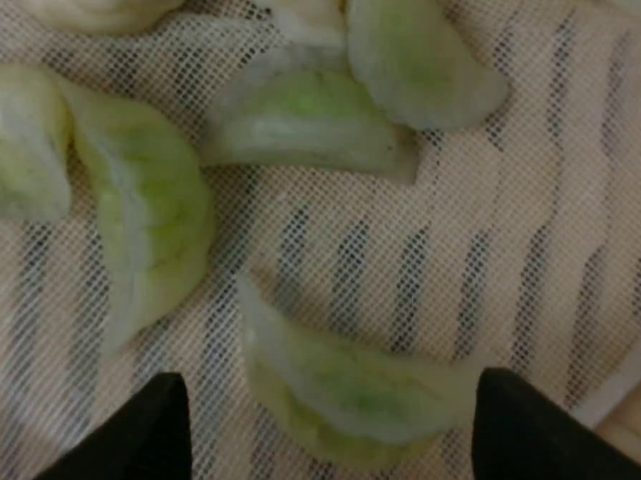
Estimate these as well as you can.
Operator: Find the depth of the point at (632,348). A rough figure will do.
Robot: 16 centimeters
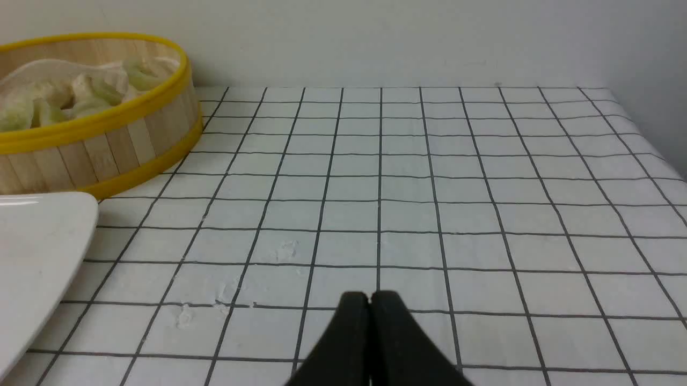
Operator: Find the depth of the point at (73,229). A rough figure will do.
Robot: 35 centimeters
